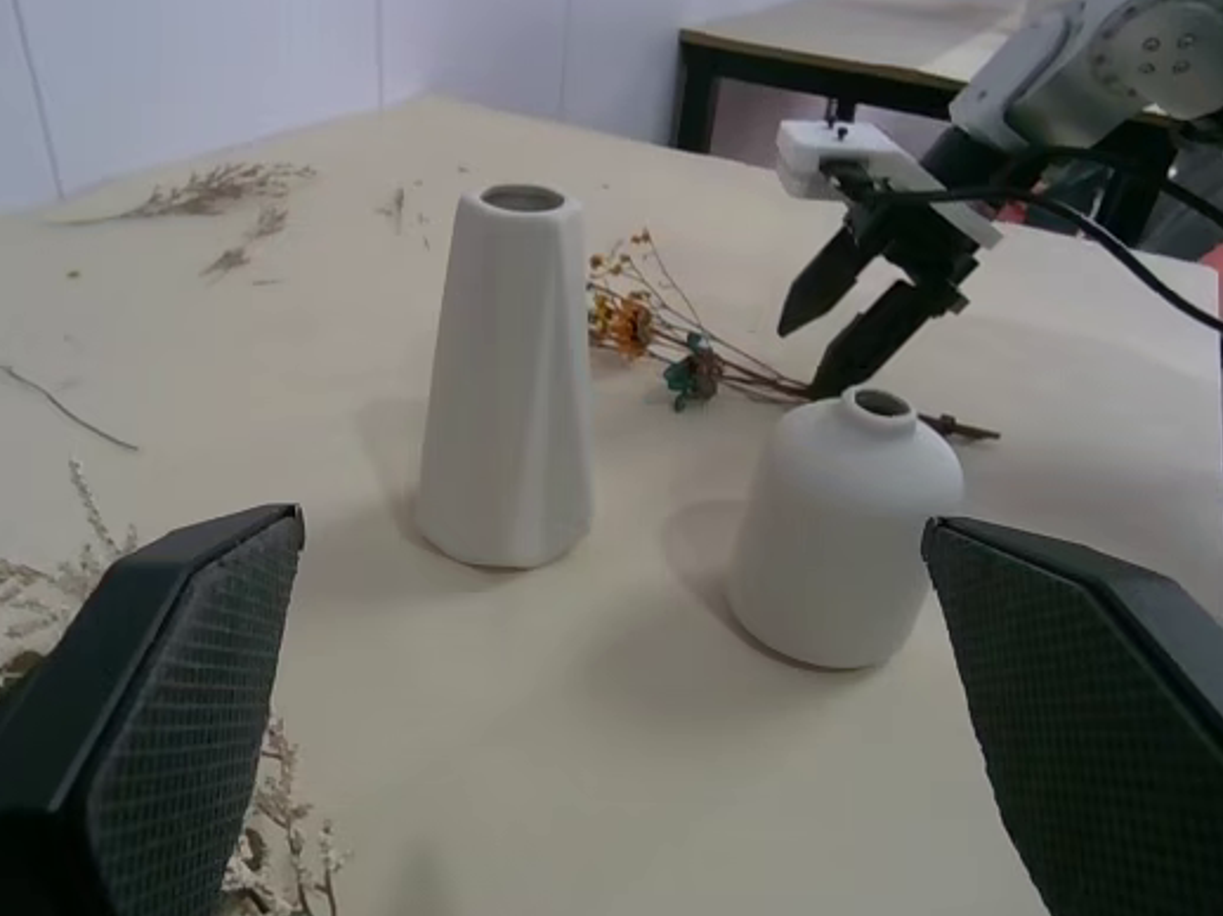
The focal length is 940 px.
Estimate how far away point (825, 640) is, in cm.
32.7
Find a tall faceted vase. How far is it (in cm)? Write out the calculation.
Position in the image: (508, 485)
Opposite edges: (504, 187), (504, 565)
Apparent span = 565 - 187 = 378 px
Physical span ≈ 14.3 cm
Depth = focal length × physical span / apparent span = 940 × 14.3 / 378 = 35.6 cm
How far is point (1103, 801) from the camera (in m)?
0.071
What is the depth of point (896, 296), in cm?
45.7
